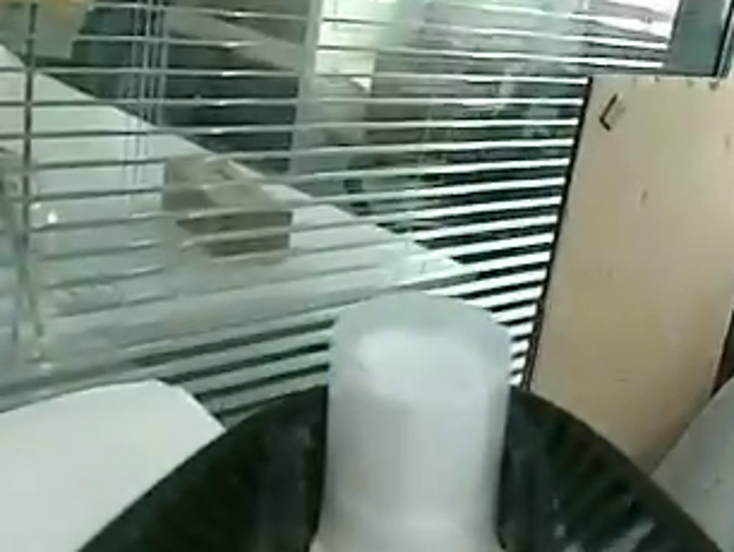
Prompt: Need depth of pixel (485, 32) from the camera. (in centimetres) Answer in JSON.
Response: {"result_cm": 99.5}

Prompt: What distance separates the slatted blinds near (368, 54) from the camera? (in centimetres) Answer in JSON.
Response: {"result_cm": 90.6}

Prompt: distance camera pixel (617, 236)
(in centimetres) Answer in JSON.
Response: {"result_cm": 126.4}

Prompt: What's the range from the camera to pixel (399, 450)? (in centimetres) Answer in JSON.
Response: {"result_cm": 12.5}

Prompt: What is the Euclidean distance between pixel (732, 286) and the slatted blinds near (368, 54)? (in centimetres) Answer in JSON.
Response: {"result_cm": 83.9}

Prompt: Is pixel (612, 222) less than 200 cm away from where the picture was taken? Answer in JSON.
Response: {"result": true}

